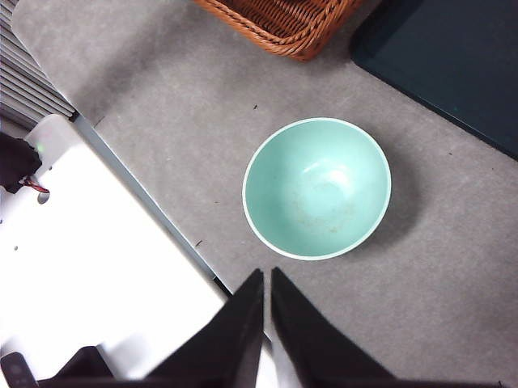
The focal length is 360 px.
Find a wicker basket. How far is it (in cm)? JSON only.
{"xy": [295, 23], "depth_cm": 40.5}
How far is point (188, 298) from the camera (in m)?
0.352
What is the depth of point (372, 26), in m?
0.377
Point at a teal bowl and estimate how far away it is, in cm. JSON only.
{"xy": [317, 181], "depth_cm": 34.8}
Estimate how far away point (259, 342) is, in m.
0.104
